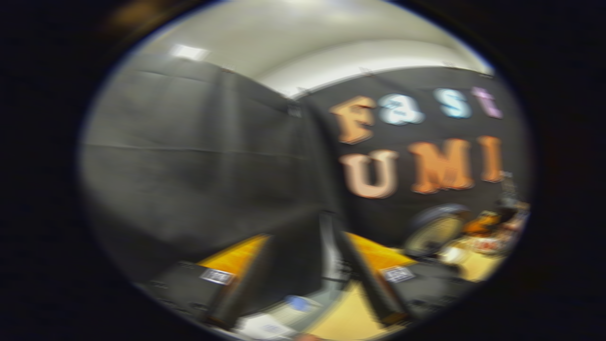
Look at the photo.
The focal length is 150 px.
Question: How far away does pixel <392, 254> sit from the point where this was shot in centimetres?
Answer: Around 8.9 cm.

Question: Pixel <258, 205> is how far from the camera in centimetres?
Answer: 60.8 cm.

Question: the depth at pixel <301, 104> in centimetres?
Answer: Approximately 117.8 cm.

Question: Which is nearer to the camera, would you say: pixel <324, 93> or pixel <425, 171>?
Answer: Pixel <425, 171>, it seems.

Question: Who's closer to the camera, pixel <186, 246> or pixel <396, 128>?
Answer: That's pixel <186, 246>.

